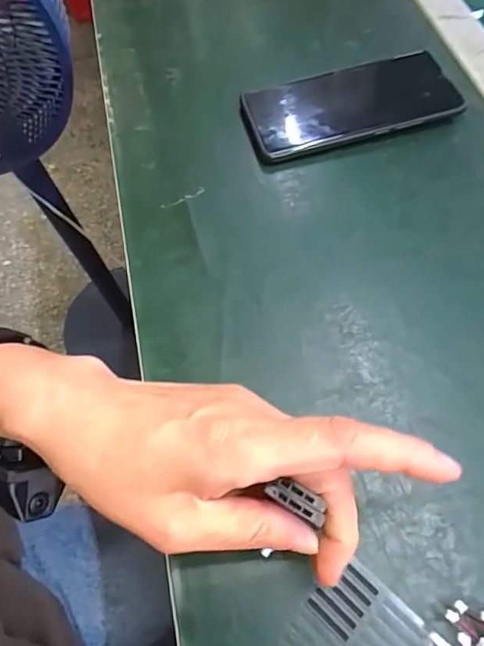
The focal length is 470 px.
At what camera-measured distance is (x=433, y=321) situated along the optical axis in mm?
288

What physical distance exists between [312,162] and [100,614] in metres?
0.386

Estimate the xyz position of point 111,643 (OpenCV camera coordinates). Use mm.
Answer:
(-100, 244, 377)

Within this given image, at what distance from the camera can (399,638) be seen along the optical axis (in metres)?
0.222

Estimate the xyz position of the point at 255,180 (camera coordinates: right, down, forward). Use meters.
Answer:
(0.010, -0.105, 0.344)

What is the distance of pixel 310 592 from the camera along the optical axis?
23.1 centimetres

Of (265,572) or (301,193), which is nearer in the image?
(265,572)

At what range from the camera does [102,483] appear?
188mm

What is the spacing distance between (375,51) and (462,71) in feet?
0.248

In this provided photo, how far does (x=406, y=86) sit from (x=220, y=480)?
1.095 feet

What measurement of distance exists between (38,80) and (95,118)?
3.429 feet

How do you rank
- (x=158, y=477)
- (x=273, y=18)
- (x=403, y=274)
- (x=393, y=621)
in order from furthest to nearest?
(x=273, y=18), (x=403, y=274), (x=393, y=621), (x=158, y=477)

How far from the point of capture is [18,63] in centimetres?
41.6

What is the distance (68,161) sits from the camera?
50.23 inches

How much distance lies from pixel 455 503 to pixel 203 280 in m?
0.189

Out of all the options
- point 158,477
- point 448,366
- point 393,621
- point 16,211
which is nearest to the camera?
point 158,477

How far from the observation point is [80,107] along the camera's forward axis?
1.369 metres

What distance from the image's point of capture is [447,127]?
35.1cm

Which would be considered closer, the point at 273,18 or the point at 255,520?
the point at 255,520

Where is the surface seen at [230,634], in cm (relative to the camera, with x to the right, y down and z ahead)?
(-0.5, 14.3, 22.5)

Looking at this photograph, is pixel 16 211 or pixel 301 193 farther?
pixel 16 211

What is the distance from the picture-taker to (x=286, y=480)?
18.9 cm

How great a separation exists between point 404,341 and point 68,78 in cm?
38.0
